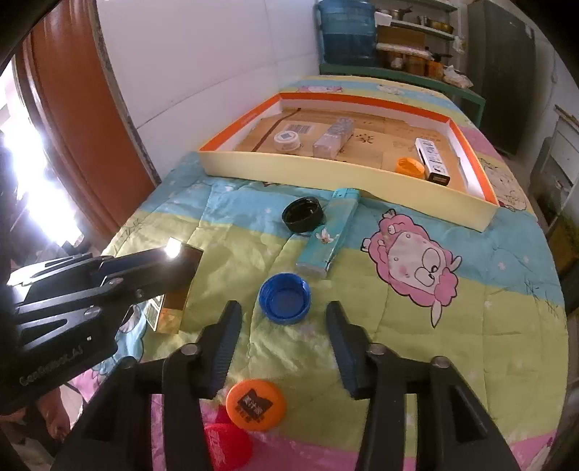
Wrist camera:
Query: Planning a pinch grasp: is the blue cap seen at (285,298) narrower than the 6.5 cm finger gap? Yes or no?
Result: Yes
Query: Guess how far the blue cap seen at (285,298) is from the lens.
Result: 13.2 cm
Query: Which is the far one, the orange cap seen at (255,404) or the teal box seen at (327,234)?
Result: The teal box
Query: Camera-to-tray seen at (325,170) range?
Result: 17.4 cm
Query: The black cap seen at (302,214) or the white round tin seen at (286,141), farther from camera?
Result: The white round tin
